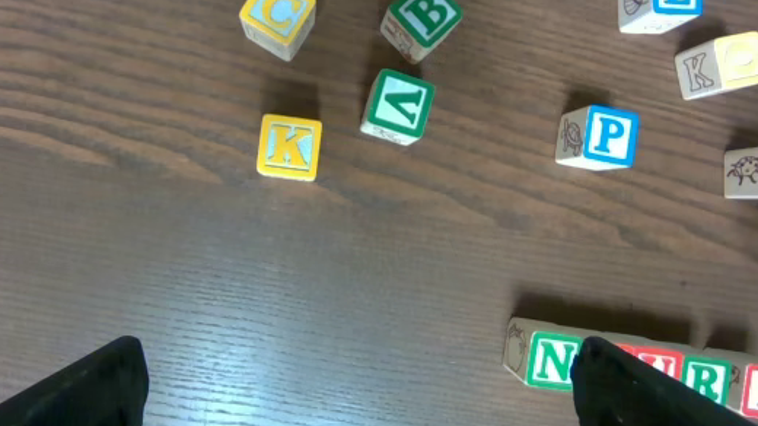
In image coordinates, the gripper lies on the following side of the block at column 422, row 19: left.
To align with the gripper, the yellow-topped cube at column 289, row 137 must be shifted in the image frame to the right.
the on-screen vertical direction for getting the yellow-topped cube at column 289, row 137 to the block at column 422, row 19 is up
Looking at the image, the yellow-topped cube at column 289, row 137 is positioned relative to the wooden cube at column 723, row 66 in this vertical direction: down.
The block at column 422, row 19 sits, compared with the wooden cube at column 723, row 66, to the left in the photo.
